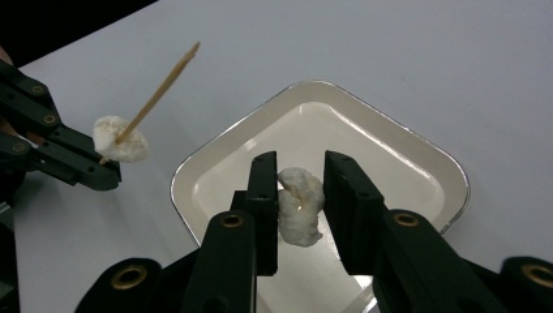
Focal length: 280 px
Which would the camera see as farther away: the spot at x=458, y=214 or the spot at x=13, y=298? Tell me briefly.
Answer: The more distant is the spot at x=13, y=298.
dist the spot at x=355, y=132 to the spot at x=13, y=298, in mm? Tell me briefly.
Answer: It comes to 266mm.
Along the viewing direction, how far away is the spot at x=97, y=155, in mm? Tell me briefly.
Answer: It's about 159mm away.
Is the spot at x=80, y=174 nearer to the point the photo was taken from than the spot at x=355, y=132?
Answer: yep
